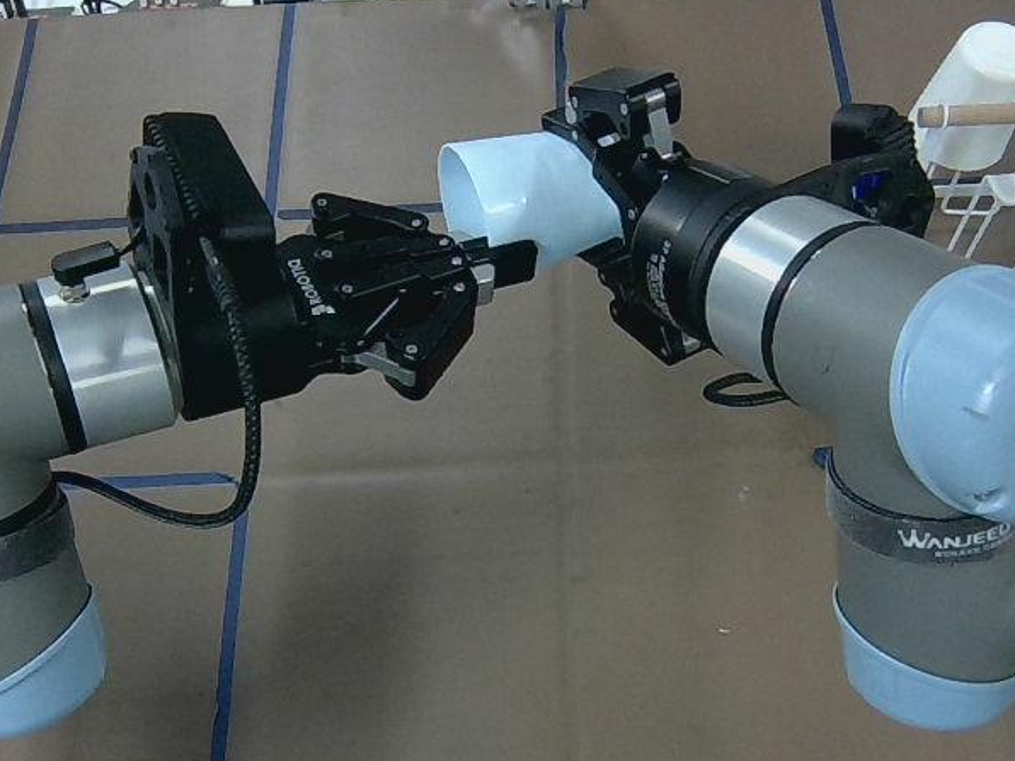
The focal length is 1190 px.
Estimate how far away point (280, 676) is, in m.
0.83
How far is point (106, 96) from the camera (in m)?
1.06
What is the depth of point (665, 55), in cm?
103.9
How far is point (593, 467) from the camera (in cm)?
88.1
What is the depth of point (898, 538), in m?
0.43
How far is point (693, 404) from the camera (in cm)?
89.9
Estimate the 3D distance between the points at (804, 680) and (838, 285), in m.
0.44
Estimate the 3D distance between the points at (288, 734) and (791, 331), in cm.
51.2
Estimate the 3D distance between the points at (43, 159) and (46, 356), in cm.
64.8
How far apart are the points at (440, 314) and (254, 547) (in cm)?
39.0
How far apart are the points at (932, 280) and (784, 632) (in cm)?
46.3
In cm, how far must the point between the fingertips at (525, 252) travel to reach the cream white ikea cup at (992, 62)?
42.5
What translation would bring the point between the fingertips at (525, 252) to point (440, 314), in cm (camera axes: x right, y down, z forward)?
-3.8, 3.8, -5.4
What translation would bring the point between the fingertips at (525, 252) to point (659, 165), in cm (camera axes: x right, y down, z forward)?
6.1, -2.6, -6.6
